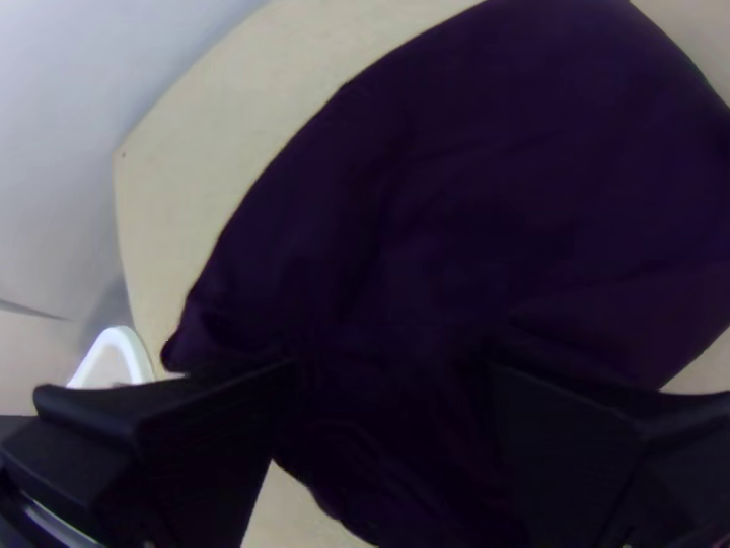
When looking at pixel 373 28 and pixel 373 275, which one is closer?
pixel 373 275

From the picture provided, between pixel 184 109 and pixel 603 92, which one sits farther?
pixel 184 109

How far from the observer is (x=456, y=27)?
0.14m

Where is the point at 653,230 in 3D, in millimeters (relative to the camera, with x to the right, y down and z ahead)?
(123, -20, 112)

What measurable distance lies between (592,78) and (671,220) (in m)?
0.08

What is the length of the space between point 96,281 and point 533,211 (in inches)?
26.27

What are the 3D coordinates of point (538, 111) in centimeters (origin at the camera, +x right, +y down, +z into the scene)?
(8.0, -7.7, 13.7)

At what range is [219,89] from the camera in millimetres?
281

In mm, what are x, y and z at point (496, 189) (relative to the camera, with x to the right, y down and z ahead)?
(55, -36, 138)

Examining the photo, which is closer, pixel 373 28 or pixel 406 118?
pixel 406 118

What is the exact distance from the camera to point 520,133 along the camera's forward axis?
138 mm

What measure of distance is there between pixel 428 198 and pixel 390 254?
0.095ft

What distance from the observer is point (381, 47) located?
221 mm

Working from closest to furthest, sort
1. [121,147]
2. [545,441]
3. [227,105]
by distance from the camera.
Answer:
[545,441] → [227,105] → [121,147]

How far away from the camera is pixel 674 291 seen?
0.340 ft

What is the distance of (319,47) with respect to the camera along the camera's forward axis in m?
0.24

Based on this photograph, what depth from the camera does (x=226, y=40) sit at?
1.001ft

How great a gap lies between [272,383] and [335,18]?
0.985ft

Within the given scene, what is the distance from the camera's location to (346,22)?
242 mm

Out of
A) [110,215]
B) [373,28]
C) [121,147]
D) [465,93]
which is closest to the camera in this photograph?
[465,93]

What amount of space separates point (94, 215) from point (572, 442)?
0.58m

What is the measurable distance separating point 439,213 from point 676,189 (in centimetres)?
11.5

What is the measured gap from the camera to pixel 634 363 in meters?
0.10
